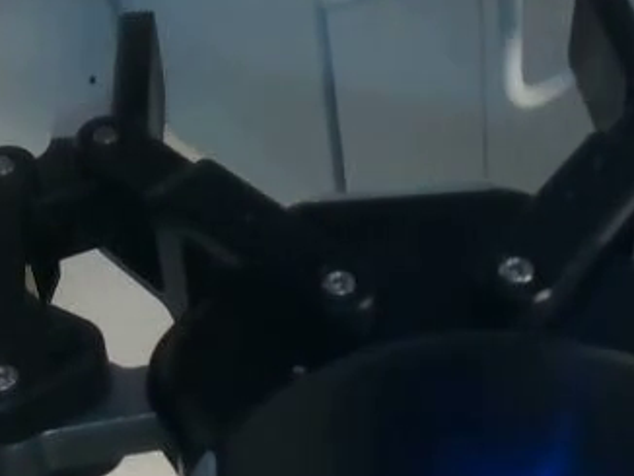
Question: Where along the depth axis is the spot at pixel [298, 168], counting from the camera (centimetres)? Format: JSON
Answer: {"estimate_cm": 43.2}

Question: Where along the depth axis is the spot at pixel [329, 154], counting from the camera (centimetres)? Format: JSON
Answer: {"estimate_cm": 40.7}

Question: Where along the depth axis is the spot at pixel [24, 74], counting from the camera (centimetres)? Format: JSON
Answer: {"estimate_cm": 52.7}

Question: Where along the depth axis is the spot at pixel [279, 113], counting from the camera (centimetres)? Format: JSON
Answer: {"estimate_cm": 42.7}

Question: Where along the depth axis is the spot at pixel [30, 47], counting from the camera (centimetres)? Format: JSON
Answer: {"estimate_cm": 52.3}

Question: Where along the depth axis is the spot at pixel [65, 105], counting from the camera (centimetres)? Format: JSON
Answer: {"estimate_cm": 54.8}

